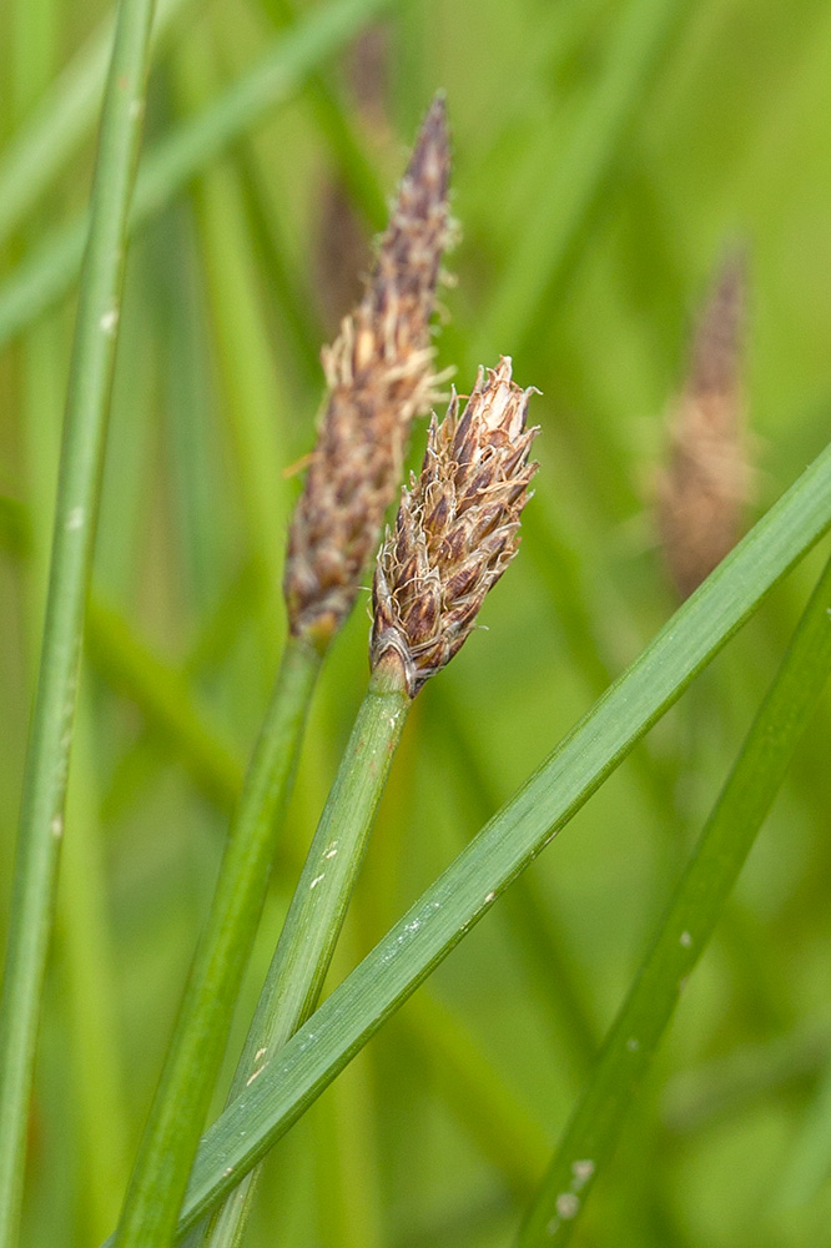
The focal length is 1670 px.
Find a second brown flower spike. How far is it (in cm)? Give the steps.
Pixel: (453, 528)
Opposite edges: (406, 685), (508, 358)
Apparent size = sqrt((508 - 406)^2 + (685 - 358)^2) = 343 px
True size ≈ 1.2 cm
Depth = focal length * true size / apparent size = 1670 * 1.2 / 343 = 5.8 cm
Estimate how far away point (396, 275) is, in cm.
6.6
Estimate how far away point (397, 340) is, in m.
0.066
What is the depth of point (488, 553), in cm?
6.0
